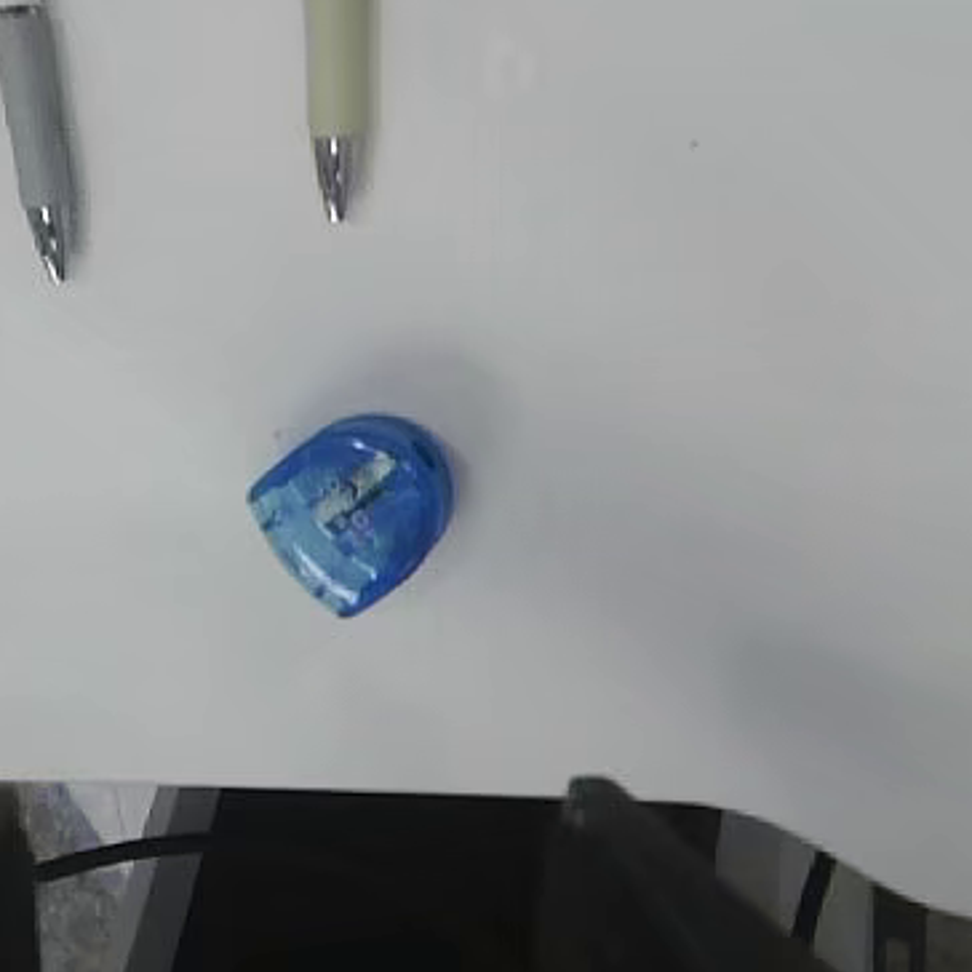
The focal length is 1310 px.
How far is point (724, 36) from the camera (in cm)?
24.2
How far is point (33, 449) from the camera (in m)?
0.310
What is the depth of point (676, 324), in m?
0.258
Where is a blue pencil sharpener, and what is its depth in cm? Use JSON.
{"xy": [356, 503], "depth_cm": 27.1}
